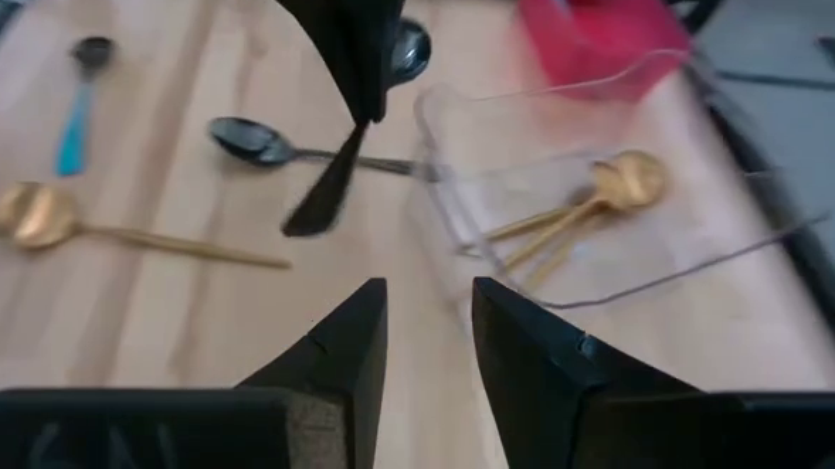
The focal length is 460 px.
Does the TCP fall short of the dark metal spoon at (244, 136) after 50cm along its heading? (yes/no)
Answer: no
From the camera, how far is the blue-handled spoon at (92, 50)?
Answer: It's 41.3cm away.
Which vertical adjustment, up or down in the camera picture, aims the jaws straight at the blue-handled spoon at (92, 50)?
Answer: Up, in the image.
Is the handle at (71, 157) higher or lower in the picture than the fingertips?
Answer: The handle at (71, 157) is higher in the picture.
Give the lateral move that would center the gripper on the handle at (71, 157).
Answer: It comes to 25.6cm to the left.
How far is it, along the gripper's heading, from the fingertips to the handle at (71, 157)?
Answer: 25.4cm along the approach axis.
